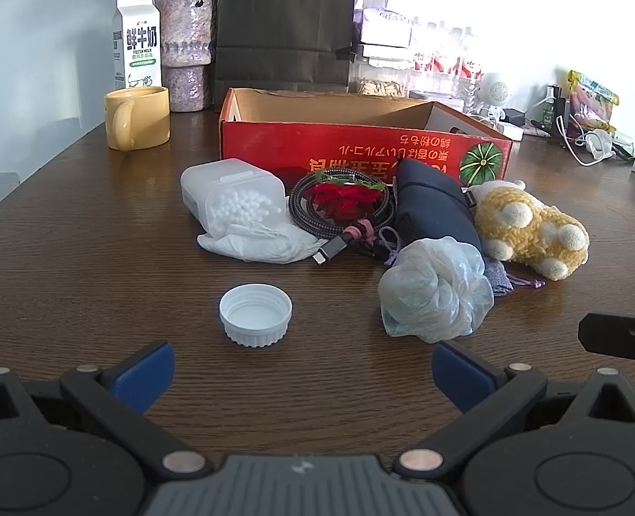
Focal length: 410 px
Q1. camera to the white cap seen at 256,314 distance pls
1: 4.4 inches 2: 8.9 inches
A1. 2

Q2. Under 10 inches from the camera, the red box seen at 361,148?
1: Yes 2: No
A2. 2

Q3. Is the tabletop seen at 36,273 at less than 4.6 inches from the camera?
1: No 2: Yes
A3. 1

Q4. The point at 24,326 or the point at 100,409, which one's closer?
1: the point at 100,409 2: the point at 24,326
A4. 1

Q5. Looking at this photo, would you say the plastic bag ball seen at 434,294 is nearer to the camera than the point at 224,205?
1: Yes 2: No
A5. 1

Q6. Range to the point at 109,77?
1: 44.7 inches 2: 30.0 inches
A6. 2

Q7. Which lies at the greater depth: the point at 287,50 or the point at 237,256?
1: the point at 287,50 2: the point at 237,256
A7. 1

